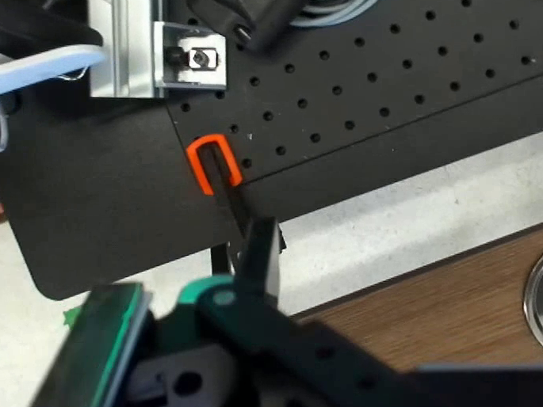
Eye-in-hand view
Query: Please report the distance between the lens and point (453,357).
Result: 432 millimeters
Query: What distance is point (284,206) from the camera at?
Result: 424 millimeters
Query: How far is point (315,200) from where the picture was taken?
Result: 421 millimeters
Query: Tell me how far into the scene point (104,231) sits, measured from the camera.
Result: 447 millimeters
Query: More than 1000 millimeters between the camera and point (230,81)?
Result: no
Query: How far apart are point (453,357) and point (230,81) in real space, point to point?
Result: 262 millimeters
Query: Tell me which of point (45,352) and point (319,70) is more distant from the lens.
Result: point (45,352)
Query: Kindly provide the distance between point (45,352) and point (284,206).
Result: 1042 millimeters
